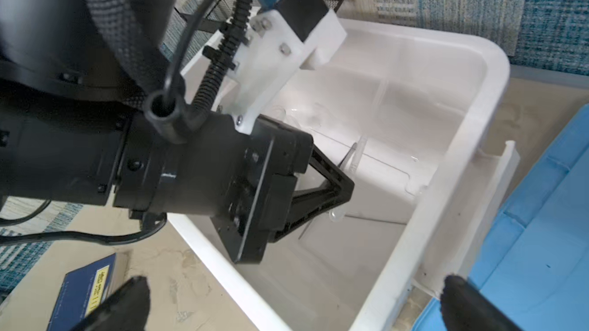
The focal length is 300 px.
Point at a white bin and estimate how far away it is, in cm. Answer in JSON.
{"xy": [456, 75], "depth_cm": 24.5}
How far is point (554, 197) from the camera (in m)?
0.290
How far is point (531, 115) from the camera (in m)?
0.347
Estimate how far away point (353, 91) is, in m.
0.351
